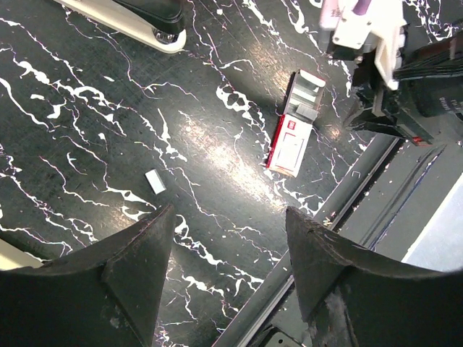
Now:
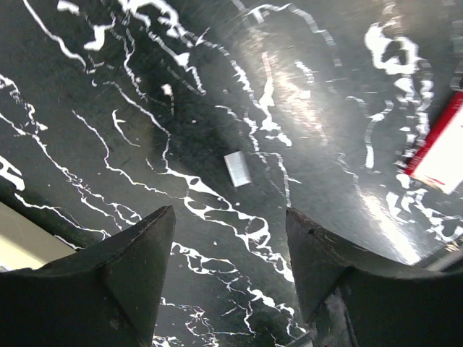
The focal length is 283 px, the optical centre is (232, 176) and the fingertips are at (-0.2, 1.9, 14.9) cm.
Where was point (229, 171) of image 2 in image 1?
[150, 183]
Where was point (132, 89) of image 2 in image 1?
[79, 138]
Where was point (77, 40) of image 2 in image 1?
[43, 114]
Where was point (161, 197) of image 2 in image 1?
[105, 209]
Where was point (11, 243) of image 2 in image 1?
out of view
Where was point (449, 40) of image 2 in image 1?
[262, 90]
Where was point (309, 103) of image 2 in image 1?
[192, 133]
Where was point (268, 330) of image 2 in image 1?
[207, 314]
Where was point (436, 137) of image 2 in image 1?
[275, 143]
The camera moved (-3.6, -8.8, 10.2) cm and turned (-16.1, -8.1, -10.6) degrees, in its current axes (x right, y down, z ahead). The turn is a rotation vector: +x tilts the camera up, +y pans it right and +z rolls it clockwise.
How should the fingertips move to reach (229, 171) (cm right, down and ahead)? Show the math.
Match in image 1: (150, 183)
Lens distortion: small
With the camera's turn undone = (150, 183) rotated by (16.1, 8.1, 10.6) degrees = (197, 91)
Parallax in y = 91 − 171 = -80 px
Pixels from centre = 91 − 176 = -85 px
Depth = (focal length × move down − pixels from centre × move ahead) ÷ parallax = (283 × (-8.8) − (-85) × 10.2) ÷ (-80) = (-2490.4 − (-867)) ÷ (-80) = -1623.4 ÷ (-80) = 20.3 cm
Right of the camera = (x − centre x) × depth ÷ focal length = (229 − 232) × 20.3 ÷ 283 = -0.2 cm
Down from the camera = (y − centre y) × depth ÷ focal length = (171 − 176) × 20.3 ÷ 283 = -0.4 cm
Offset = (right, down, depth) − fingertips = (-0.2, -0.4, 20.3) − (-0.2, 1.9, 14.9) = (0.0, -2.3, 5.4) cm
Between the fingers? no
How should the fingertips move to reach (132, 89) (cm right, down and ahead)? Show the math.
Match in image 1: (79, 138)
Lens distortion: small
With the camera's turn undone = (79, 138) rotated by (16.1, 8.1, 10.6) degrees = (133, 31)
Parallax in y = 31 − 89 = -58 px
Pixels from centre = 31 − 176 = -145 px
Depth = (focal length × move down − pixels from centre × move ahead) ÷ parallax = (283 × (-8.8) − (-145) × 10.2) ÷ (-58) = (-2490.4 − (-1479)) ÷ (-58) = -1011.4 ÷ (-58) = 17.4 cm
Right of the camera = (x − centre x) × depth ÷ focal length = (132 − 232) × 17.4 ÷ 283 = -6.1 cm
Down from the camera = (y − centre y) × depth ÷ focal length = (89 − 176) × 17.4 ÷ 283 = -5.3 cm
Offset = (right, down, depth) − fingertips = (-6.1, -5.3, 17.4) − (-0.2, 1.9, 14.9) = (-5.9, -7.2, 2.5) cm
Between the fingers? no
